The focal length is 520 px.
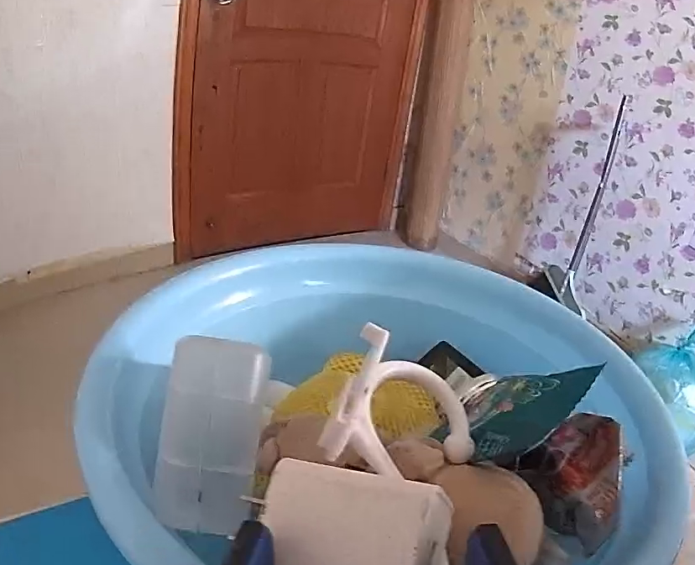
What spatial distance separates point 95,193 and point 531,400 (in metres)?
1.527

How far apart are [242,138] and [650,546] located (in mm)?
1645

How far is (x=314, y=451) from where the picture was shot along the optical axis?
16.4 centimetres

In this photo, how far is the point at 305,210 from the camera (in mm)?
1879

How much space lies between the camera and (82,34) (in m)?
1.176

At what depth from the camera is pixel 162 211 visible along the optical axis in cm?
157.4

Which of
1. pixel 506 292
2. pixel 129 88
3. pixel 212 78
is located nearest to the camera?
pixel 506 292

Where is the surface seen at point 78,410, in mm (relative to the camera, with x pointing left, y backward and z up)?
(96, -161, -41)

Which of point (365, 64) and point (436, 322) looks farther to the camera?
point (365, 64)

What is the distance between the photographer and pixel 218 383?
0.149 metres

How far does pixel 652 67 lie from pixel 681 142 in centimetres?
23.4

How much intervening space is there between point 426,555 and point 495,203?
175.7 centimetres

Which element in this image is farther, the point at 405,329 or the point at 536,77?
the point at 536,77

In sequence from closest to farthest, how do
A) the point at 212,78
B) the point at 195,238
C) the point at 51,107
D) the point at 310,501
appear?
the point at 310,501, the point at 51,107, the point at 212,78, the point at 195,238

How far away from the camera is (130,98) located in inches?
53.23

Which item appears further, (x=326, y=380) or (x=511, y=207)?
(x=511, y=207)

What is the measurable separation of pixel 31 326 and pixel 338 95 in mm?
1229

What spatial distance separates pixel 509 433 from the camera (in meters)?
0.162

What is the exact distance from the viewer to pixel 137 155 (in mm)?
1443

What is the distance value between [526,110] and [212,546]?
1715mm

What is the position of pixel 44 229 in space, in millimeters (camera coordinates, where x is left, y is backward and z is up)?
(895, -1358, 204)

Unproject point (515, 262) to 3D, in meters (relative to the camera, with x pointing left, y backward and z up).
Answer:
(-0.577, -1.729, 0.085)

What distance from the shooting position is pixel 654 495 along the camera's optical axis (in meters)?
0.160
